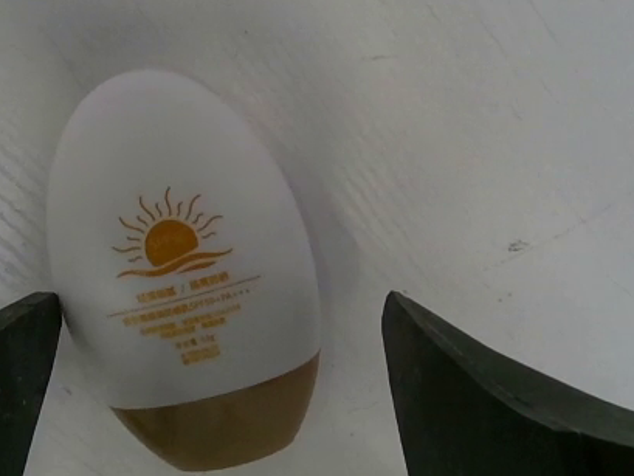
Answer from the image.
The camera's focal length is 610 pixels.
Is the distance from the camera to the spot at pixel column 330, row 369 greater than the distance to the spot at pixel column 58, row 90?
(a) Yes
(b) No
a

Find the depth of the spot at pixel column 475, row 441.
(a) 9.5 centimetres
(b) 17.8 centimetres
a

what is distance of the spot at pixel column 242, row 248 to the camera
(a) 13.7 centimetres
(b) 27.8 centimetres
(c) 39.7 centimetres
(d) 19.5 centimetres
a

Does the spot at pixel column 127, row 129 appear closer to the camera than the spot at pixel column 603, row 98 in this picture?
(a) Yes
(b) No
a

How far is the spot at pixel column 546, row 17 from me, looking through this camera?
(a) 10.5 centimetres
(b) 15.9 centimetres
b

